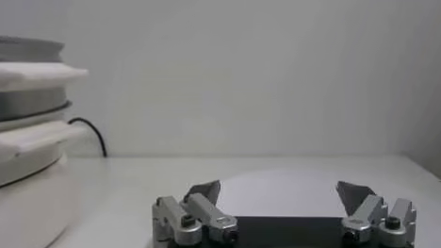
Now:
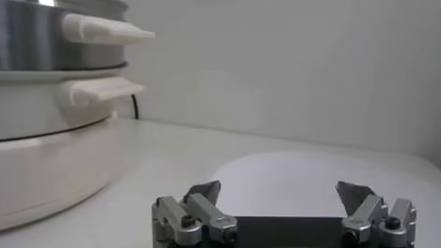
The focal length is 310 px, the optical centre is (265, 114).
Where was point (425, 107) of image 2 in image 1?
[397, 105]
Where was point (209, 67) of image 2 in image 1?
[173, 93]
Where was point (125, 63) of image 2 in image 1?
[68, 104]
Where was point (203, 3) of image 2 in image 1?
[157, 29]
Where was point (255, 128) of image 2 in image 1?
[229, 149]
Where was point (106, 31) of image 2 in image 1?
[20, 76]
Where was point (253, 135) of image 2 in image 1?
[227, 157]
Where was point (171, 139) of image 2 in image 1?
[139, 173]
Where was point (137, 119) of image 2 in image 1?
[105, 156]
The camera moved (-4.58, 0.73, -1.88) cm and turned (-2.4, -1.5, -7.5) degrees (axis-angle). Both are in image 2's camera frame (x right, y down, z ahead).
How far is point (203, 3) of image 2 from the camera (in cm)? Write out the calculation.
In image 1: (157, 29)
Lens distortion: small
Corrected for the turn = (157, 29) rotated by (2.4, 1.5, 7.5) degrees = (178, 3)
Disparity in x = 178 − 203 = -25 px
Pixels from centre = 178 − 265 = -87 px
Depth = (focal length × move right − pixels from centre × move ahead) ÷ disparity = (310 × (-4.58) − (-87) × (-1.88)) ÷ (-25) = (-1419.8 − 163.56) ÷ (-25) = -1583.36 ÷ (-25) = 63.3 cm
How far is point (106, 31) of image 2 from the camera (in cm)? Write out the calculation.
In image 1: (20, 76)
Lens distortion: small
Corrected for the turn = (20, 76) rotated by (2.4, 1.5, 7.5) degrees = (39, 33)
Disparity in x = 39 − 106 = -67 px
Pixels from centre = 39 − 265 = -226 px
Depth = (focal length × move right − pixels from centre × move ahead) ÷ disparity = (310 × (-4.58) − (-226) × (-1.88)) ÷ (-67) = (-1419.8 − 424.88) ÷ (-67) = -1844.68 ÷ (-67) = 27.5 cm
